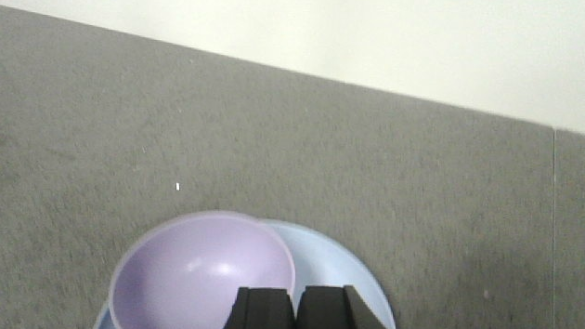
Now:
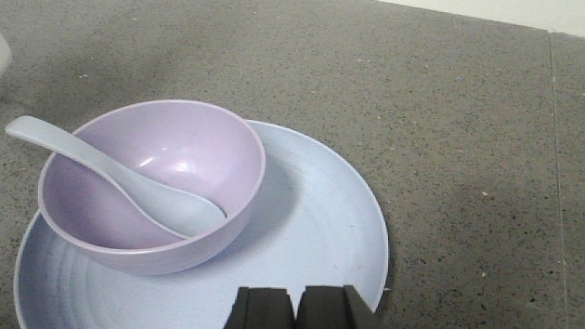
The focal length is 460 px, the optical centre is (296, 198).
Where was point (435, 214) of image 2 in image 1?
[440, 314]
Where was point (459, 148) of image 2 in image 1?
[464, 248]
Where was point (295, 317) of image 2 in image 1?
on the gripper
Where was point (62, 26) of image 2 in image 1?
[119, 117]
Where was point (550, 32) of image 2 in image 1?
[554, 128]
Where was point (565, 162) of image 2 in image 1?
[561, 265]
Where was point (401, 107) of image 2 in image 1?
[414, 204]
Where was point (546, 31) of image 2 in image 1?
[551, 127]
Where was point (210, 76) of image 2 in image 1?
[245, 169]
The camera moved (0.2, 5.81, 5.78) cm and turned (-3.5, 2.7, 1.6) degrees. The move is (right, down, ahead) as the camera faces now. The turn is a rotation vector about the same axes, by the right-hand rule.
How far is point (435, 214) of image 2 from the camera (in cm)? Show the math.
Match in image 1: (440, 314)
Lens distortion: small
With the camera's turn undone = (440, 314) rotated by (3.5, -2.7, -1.6) degrees = (418, 280)
Disparity in y = 280 - 214 = 66 px
Pixels from centre = 280 - 198 = 82 px
Depth = (focal length * move down - pixels from centre * move ahead) / disparity = (460 * 5.81 - 82 * 5.78) / 66 = (2672.6 - 473.96) / 66 = 2198.64 / 66 = 33.3 cm
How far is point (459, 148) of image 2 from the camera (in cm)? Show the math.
Match in image 1: (464, 248)
Lens distortion: small
With the camera's turn undone = (464, 248) rotated by (3.5, -2.7, -1.6) degrees = (440, 215)
Disparity in y = 215 - 148 = 67 px
Pixels from centre = 215 - 198 = 17 px
Depth = (focal length * move down - pixels from centre * move ahead) / disparity = (460 * 5.81 - 17 * 5.78) / 67 = (2672.6 - 98.26) / 67 = 2574.34 / 67 = 38.4 cm
